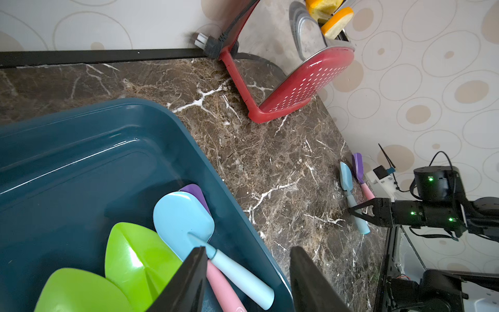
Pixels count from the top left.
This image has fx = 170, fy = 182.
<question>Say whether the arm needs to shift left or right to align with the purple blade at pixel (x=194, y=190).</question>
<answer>Left</answer>
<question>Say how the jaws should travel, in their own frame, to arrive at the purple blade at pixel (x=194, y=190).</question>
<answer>0.078 m left, 0.070 m down, 0.144 m forward</answer>
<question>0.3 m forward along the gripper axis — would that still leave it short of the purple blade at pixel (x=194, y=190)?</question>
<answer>No</answer>
